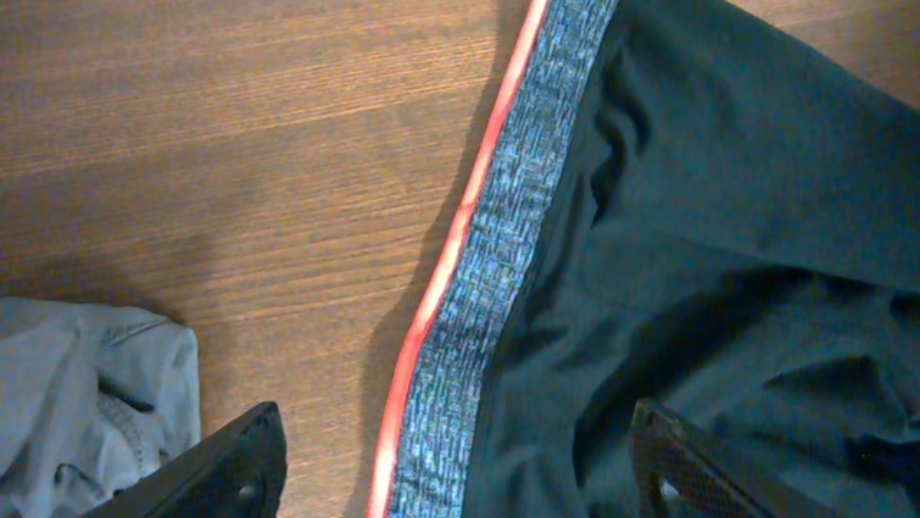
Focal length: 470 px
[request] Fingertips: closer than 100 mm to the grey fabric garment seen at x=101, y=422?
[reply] No.
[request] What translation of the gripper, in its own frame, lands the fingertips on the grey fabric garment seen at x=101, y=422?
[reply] Left 145 mm; down 69 mm; forward 68 mm.
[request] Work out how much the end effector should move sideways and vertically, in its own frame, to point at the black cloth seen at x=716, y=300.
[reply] Right 137 mm; down 56 mm.
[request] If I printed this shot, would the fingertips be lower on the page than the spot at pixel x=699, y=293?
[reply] Yes.
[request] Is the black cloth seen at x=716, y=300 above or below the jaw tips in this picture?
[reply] Above.
